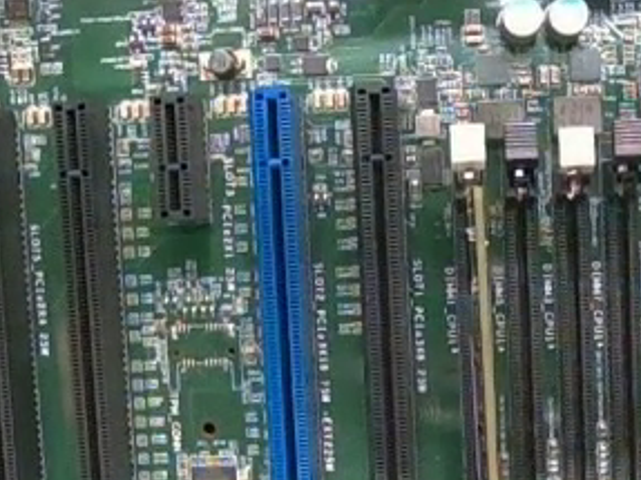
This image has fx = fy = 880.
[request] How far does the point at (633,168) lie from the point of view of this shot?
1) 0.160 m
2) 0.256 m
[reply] 1
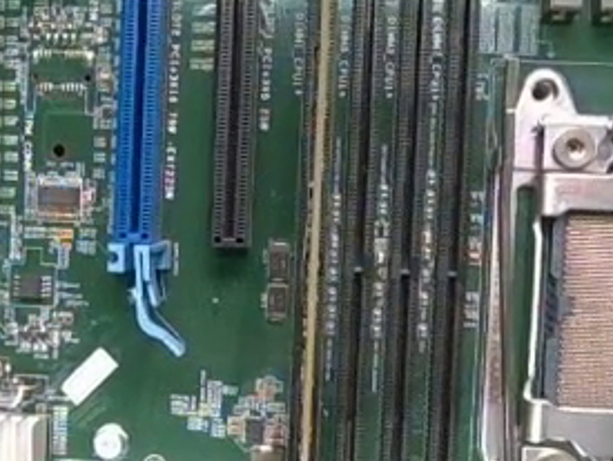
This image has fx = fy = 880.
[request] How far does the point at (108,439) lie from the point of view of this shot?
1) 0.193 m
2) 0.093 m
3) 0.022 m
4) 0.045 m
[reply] 1
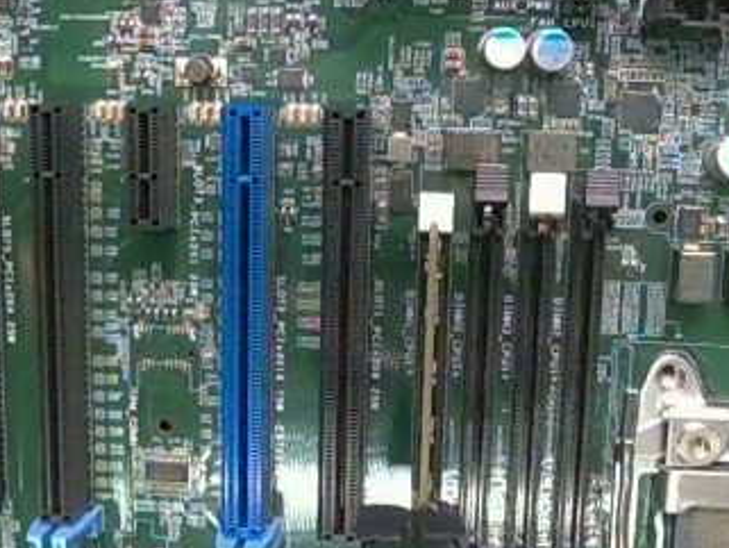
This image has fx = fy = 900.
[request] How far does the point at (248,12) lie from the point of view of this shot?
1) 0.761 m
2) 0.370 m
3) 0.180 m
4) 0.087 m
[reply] 3
